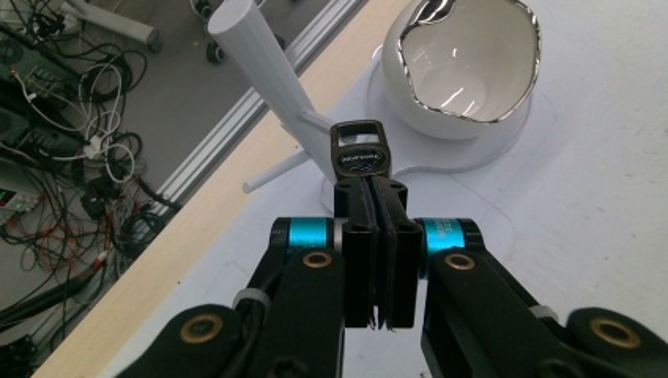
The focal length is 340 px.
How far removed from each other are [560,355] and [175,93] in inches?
55.77

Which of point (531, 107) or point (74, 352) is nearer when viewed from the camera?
point (531, 107)

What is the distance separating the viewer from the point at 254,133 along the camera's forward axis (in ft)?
1.417

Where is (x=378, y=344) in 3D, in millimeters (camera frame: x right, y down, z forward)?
(42, 146, 320)

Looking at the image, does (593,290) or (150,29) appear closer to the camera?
(593,290)

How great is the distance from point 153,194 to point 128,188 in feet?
0.353

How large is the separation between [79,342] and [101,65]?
1302 mm

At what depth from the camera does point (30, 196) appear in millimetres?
1203

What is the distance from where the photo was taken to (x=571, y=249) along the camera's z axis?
1.016ft

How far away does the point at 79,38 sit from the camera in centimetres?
142.0

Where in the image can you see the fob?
[359,150]

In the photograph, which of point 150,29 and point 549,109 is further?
point 150,29

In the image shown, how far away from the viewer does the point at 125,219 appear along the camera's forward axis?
114.0cm

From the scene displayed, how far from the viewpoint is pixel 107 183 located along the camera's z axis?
119.0cm

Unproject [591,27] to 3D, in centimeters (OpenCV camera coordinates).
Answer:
(27.4, -17.2, 36.1)

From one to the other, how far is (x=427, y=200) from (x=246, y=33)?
0.257 meters

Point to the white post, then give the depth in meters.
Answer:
[260,54], 0.146 meters

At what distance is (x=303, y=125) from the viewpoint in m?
0.190

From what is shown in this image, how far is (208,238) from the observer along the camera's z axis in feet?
1.324
